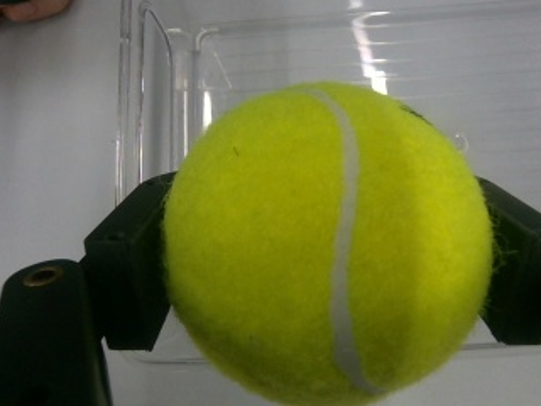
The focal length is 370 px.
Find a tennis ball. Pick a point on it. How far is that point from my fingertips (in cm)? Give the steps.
Where the fingertips would meet: pixel (314, 224), depth ≈ 11.2 cm
Tennis ball: pixel (328, 234), depth ≈ 6.0 cm
Ahead = object depth - fingertip depth = 6.0 - 11.2 = -5.2 cm
Right of the fingertips ≈ -0.2 cm
Down from the fingertips ≈ -0.1 cm
Straight-line distance = sqrt(ahead^2 + right^2 + down^2) = sqrt((-5.2)^2 + (-0.2)^2 + (-0.1)^2) = 5.2 cm
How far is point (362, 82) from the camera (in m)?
0.20
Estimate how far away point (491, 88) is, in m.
0.20
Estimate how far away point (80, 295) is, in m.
0.06
